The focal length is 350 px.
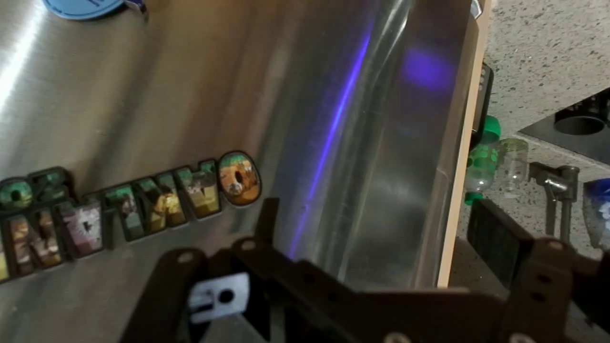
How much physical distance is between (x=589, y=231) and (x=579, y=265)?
136.7 centimetres

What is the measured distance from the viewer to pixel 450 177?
10.36 inches

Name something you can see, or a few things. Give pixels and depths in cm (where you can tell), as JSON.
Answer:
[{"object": "long raised metal band", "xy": [355, 138]}, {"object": "door", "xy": [190, 95], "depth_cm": 21.9}, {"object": "faucet", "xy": [564, 183], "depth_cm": 114.6}]

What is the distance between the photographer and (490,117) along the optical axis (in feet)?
3.34

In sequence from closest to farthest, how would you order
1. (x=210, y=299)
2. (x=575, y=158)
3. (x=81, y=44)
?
1. (x=210, y=299)
2. (x=81, y=44)
3. (x=575, y=158)

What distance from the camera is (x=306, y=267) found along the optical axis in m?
0.10

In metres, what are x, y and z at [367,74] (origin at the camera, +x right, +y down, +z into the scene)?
(0.043, -0.070, 0.252)

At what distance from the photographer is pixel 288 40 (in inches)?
9.58

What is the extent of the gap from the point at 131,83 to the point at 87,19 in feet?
0.16

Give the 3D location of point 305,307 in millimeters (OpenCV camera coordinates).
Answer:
(0, 32, 83)

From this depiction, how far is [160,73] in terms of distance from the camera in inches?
8.57

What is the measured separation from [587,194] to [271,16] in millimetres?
1376

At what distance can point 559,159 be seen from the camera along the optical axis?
1141 millimetres

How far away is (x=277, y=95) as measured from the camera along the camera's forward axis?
232 millimetres

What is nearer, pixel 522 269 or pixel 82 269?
pixel 522 269

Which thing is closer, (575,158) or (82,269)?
(82,269)

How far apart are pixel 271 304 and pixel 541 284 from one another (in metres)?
0.07

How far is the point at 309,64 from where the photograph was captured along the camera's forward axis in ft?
0.80
